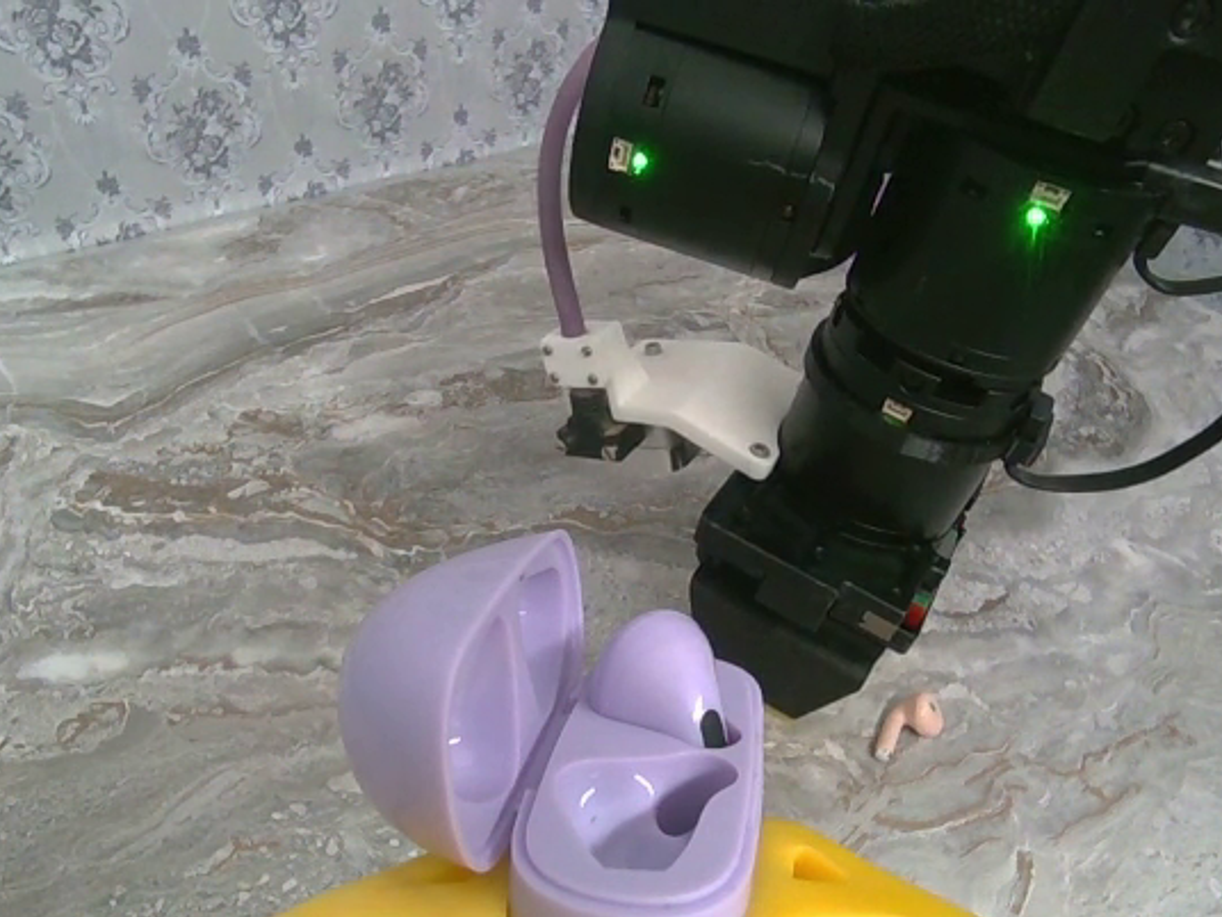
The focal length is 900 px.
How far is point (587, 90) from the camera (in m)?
0.191
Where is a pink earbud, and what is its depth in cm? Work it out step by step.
Pixel: (913, 724)
Edge pixels: (875, 737), (937, 708)
Apparent size = √((937 - 875)² + (737 - 708)²) = 68 px
Actual size ≈ 2.5 cm
Distance = focal length · actual size / apparent size = 900 · 2.5 / 68 = 33.1 cm
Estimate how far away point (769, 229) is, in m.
0.200
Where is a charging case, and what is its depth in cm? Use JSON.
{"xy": [634, 879], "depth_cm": 6.8}
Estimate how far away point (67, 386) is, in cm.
39.4
